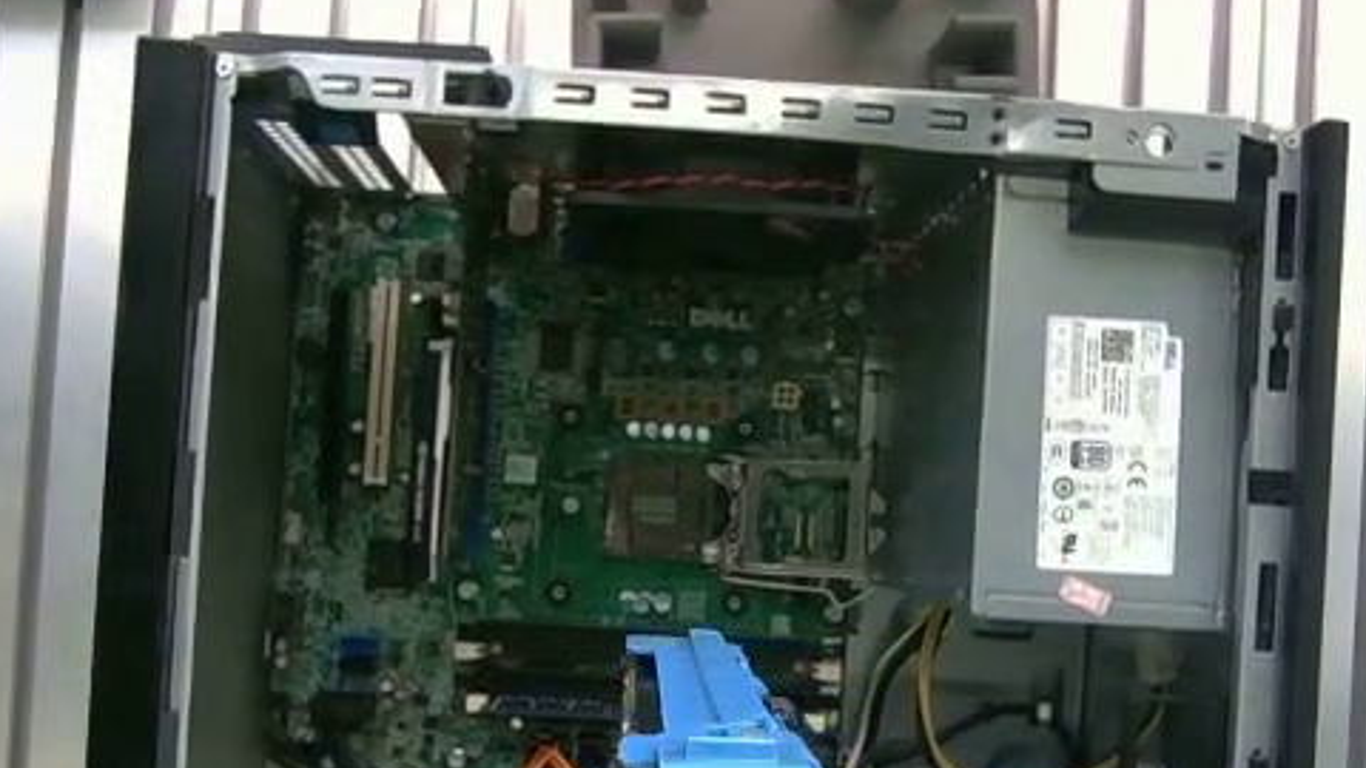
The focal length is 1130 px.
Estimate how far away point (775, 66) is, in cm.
49.8
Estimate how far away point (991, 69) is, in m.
0.471
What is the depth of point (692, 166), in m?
0.343
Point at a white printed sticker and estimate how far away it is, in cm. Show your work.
Position in the image: (1114, 371)
Endpoints: (1105, 573), (1115, 323)
Size in pixels = √((1115 − 1105)² + (573 − 323)²) = 250 px
Real size ≈ 7.7 cm
Distance from the camera = focal length × real size / size in pixels = 1130 × 7.7 / 250 = 34.8 cm
